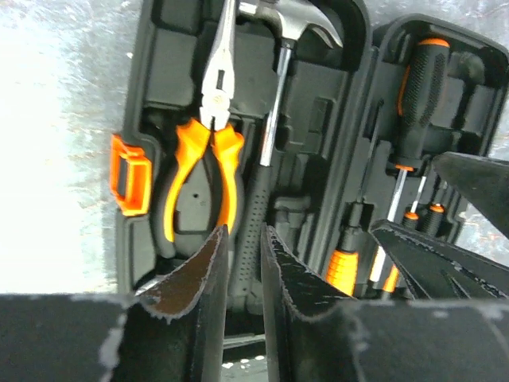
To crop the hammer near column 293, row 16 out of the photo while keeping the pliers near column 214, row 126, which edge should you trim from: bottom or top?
Top.

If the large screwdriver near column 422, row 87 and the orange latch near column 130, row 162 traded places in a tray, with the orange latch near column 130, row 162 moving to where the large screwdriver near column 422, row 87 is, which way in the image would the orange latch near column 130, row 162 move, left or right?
Right.

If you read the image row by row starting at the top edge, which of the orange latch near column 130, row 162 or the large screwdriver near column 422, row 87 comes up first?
The large screwdriver.

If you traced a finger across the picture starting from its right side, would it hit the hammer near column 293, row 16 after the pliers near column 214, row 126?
No.

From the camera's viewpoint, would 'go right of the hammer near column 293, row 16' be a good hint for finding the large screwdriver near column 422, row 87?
Yes.

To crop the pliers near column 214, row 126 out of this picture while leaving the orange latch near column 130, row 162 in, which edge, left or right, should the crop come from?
Right.

